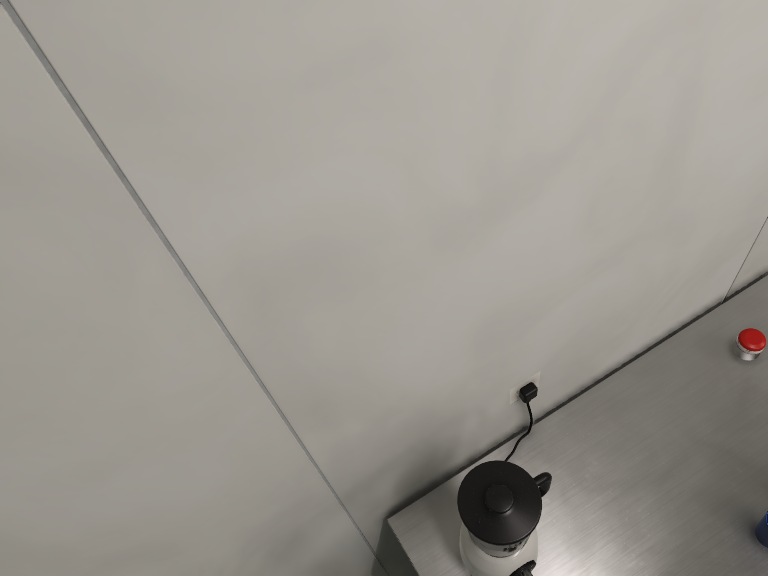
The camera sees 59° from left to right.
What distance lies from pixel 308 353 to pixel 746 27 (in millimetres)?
728

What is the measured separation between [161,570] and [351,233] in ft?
2.452

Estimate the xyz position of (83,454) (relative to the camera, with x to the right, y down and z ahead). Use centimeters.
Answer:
(-36.0, 19.9, 81.5)

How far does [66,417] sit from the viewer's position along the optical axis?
2.465 ft

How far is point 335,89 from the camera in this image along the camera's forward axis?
622 millimetres

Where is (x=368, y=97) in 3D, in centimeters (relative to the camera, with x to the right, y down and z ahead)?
(-1.5, -18.2, 64.9)

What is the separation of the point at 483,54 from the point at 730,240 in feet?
3.381

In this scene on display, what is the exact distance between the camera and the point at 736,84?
1.002m

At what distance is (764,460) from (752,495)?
0.294 feet

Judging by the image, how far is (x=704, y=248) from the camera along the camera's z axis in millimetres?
1427

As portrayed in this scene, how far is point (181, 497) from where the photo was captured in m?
1.017

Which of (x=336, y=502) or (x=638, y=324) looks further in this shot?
(x=638, y=324)

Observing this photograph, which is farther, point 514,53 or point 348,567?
point 348,567

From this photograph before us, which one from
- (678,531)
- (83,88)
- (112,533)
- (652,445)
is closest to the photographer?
(83,88)

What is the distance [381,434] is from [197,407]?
451 millimetres

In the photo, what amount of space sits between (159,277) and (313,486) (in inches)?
27.13

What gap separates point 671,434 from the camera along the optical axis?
1.586 metres

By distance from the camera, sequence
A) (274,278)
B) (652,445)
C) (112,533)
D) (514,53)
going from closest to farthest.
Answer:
(514,53)
(274,278)
(112,533)
(652,445)

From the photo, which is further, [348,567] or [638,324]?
[348,567]

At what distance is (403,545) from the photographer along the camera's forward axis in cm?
153.3

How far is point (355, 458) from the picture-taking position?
1255 mm

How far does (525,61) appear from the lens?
2.389ft

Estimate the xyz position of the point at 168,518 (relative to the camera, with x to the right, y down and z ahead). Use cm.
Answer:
(-33.0, 35.3, 104.2)
